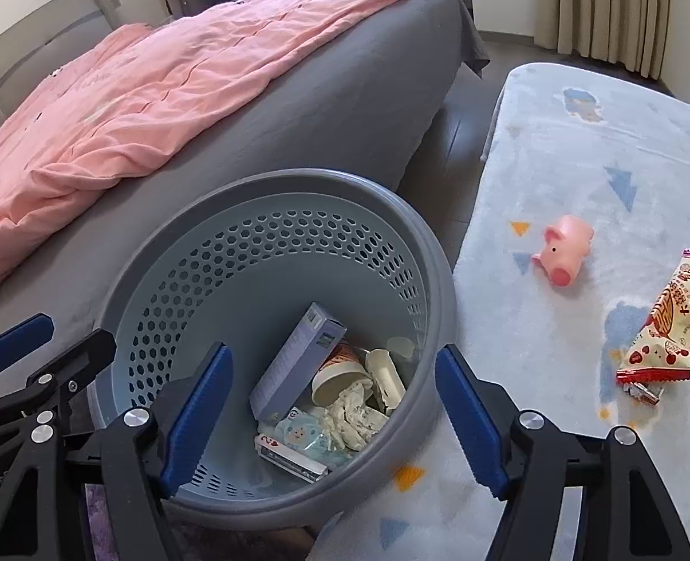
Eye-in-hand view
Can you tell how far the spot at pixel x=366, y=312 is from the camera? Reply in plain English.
Roughly 14.6 inches from the viewpoint.

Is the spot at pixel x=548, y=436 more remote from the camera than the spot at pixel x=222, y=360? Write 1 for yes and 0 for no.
0

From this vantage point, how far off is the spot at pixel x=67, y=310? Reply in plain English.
About 9.5 inches.

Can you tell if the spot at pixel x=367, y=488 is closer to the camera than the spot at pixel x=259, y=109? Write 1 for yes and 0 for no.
1

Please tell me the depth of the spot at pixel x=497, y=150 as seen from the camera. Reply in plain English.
Roughly 10.7 inches.

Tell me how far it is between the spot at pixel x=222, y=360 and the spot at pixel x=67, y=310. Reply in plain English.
Looks like 9.8 inches.

